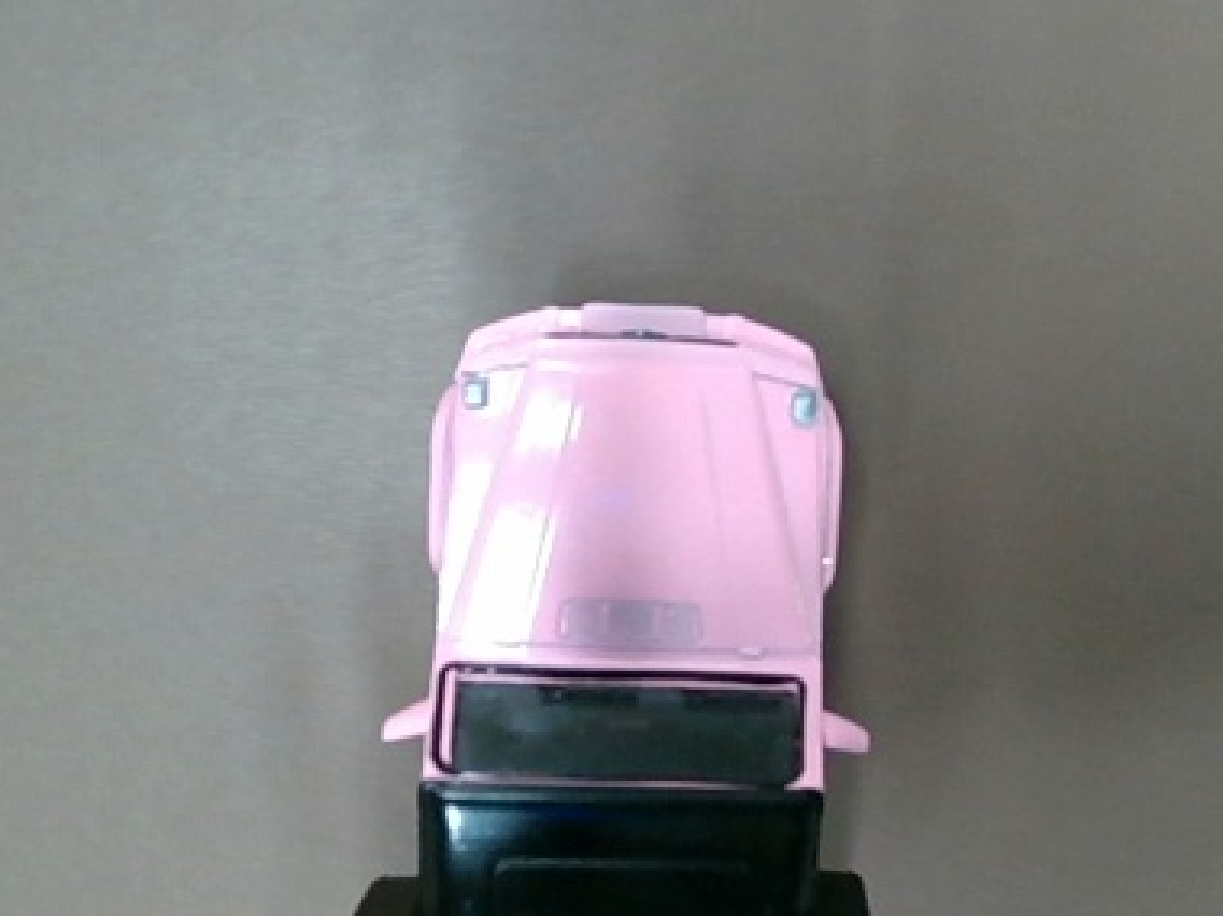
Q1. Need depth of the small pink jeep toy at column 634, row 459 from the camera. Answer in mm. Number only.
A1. 144

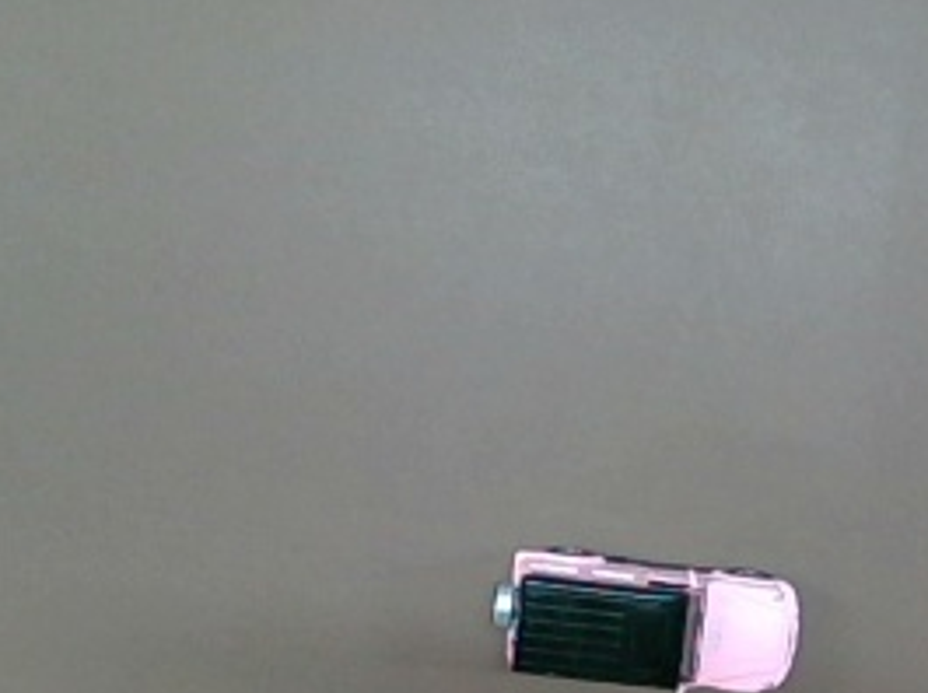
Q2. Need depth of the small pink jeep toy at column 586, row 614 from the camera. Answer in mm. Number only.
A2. 570

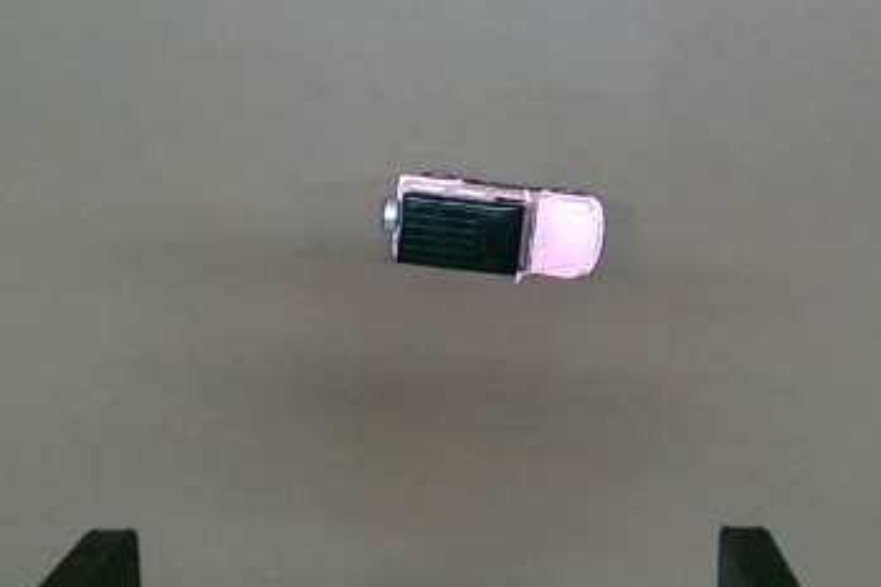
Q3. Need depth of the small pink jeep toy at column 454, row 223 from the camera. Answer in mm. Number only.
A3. 569

